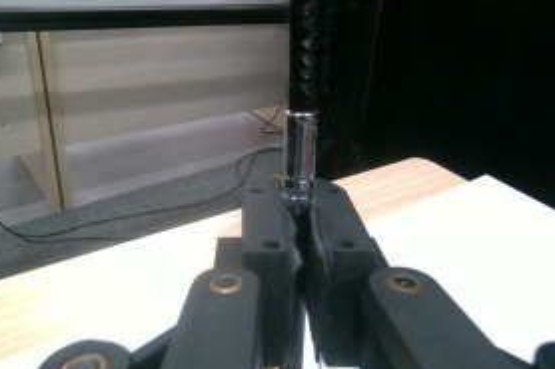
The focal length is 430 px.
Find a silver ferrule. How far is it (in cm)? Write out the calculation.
Pixel: (300, 132)
Opposite edges: (297, 210), (302, 112)
Size in pixels = sqrt((302 - 297)**2 + (210 - 112)**2) = 98 px
Actual size ~ 2.1 cm
Distance from the camera = focal length * actual size / size in pixels = 430 * 2.1 / 98 = 9.2 cm
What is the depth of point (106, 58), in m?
1.312
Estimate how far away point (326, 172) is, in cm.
158.2
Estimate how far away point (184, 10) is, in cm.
97.3
